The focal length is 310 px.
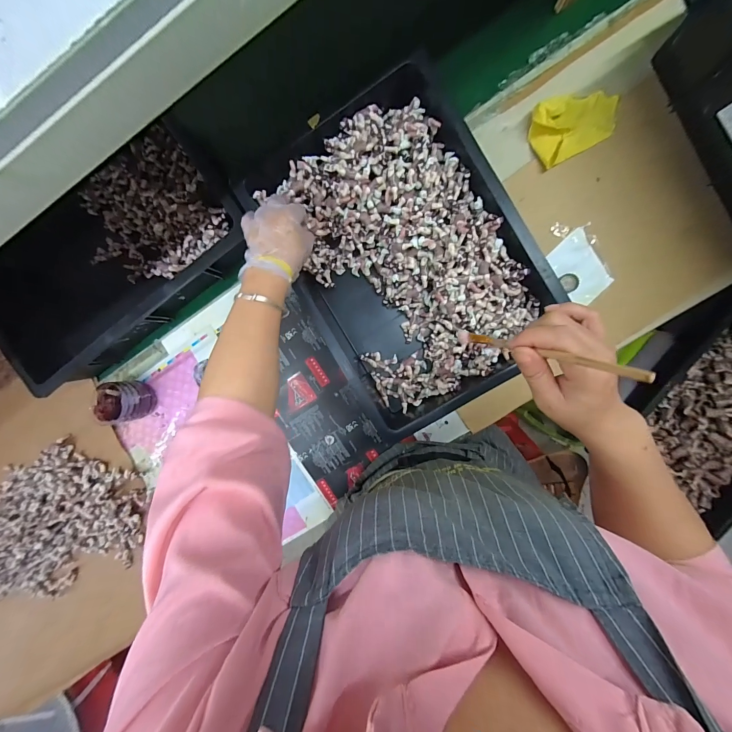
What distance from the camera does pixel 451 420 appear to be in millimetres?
535

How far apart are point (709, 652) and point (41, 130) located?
0.503 m

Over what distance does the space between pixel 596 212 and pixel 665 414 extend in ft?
1.672

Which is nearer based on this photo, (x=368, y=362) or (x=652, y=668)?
(x=652, y=668)

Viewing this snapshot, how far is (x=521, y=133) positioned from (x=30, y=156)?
589 mm

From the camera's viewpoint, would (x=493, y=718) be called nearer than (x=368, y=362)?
Yes

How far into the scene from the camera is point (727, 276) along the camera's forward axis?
47.4 cm

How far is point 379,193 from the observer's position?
0.456 m

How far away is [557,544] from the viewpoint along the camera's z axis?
0.706ft

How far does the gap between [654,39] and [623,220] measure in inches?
10.21

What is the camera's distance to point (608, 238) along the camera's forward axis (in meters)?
0.480

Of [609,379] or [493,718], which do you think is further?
[609,379]

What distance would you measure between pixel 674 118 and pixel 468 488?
2.033 ft

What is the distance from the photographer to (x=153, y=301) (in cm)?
47.7

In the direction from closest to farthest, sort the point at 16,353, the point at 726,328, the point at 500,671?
the point at 500,671 → the point at 16,353 → the point at 726,328

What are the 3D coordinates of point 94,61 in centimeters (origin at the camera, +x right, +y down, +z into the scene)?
(-16.5, -18.5, 18.9)

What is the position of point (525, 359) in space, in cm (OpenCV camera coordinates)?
(12.7, -0.5, 24.7)

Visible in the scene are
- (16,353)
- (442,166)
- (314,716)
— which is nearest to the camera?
(314,716)

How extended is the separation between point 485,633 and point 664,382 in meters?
0.760

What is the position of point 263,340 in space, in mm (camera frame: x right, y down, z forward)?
(-109, -27, 331)

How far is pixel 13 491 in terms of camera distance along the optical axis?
584 millimetres

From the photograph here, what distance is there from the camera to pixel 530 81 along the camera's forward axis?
1.581 feet

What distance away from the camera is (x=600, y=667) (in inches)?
6.51
